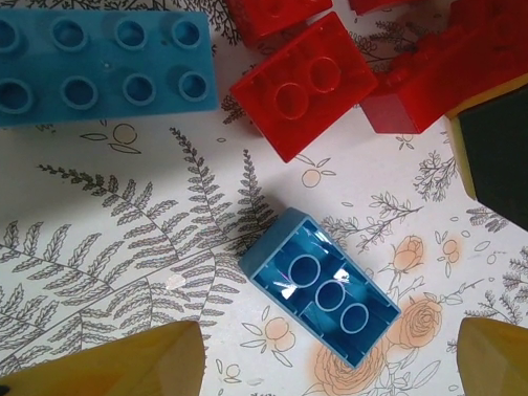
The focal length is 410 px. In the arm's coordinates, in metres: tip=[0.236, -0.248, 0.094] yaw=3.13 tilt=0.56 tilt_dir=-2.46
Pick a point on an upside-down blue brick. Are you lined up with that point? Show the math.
Upside-down blue brick: pixel (320, 287)
Going straight down, the gripper lands at: (256, 268)
Error right in the image ≈ 0.024 m
Error up in the image ≈ -0.011 m
Image right, in the arm's axes = (cos(yaw), sin(yaw)) = (cos(3.13), sin(3.13)) = (-1.000, 0.012)
Image up, in the arm's axes = (-sin(yaw), cos(yaw)) = (-0.012, -1.000)
Move = error right × image right + error up × image up = 0.024 × (-1.000, 0.012) + (-0.011) × (-0.012, -1.000) = (-0.024, 0.011) m
Goal = tip + move = (0.236, -0.248) + (-0.024, 0.011) = (0.212, -0.237) m
Length of the move = √((-0.024)² + 0.011²) = 0.026 m
Lined up (within 0.02 m)? 0.026 ≥ 0.02, so no
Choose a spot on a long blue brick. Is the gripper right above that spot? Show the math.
Long blue brick: pixel (94, 64)
Going straight down, the gripper lands at: (256, 268)
Error right in the image ≈ -0.047 m
Error up in the image ≈ 0.068 m
Image right, in the arm's axes = (cos(yaw), sin(yaw)) = (cos(3.13), sin(3.13)) = (-1.000, 0.012)
Image up, in the arm's axes = (-sin(yaw), cos(yaw)) = (-0.012, -1.000)
Move = error right × image right + error up × image up = -0.047 × (-1.000, 0.012) + 0.068 × (-0.012, -1.000) = (0.046, -0.069) m
Goal = tip + move = (0.236, -0.248) + (0.046, -0.069) = (0.282, -0.317) m
Length of the move = √(0.046² + (-0.069)²) = 0.083 m
Lined up (within 0.02 m)? 0.083 ≥ 0.02, so no
